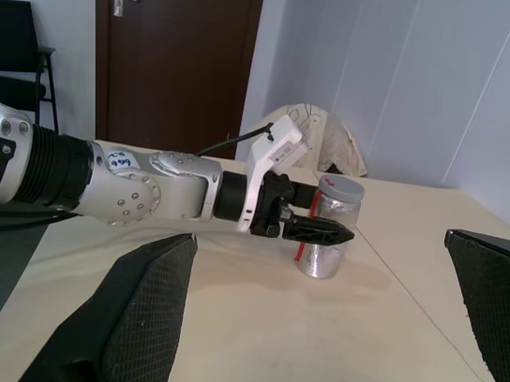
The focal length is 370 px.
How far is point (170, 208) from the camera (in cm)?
32.4
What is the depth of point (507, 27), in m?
0.786
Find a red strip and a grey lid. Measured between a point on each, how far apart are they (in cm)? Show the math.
Red strip: pixel (320, 192), depth: about 37.7 cm
Grey lid: pixel (338, 187), depth: about 37.6 cm
Difference across the image: about 1.9 cm
Depth difference = 37.7 - 37.6 = 0.1 cm
Total distance = sqrt(difference across the image^2 + depth difference^2) = sqrt(1.9^2 + 0.1^2) = 1.9 cm
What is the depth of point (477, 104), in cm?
84.1
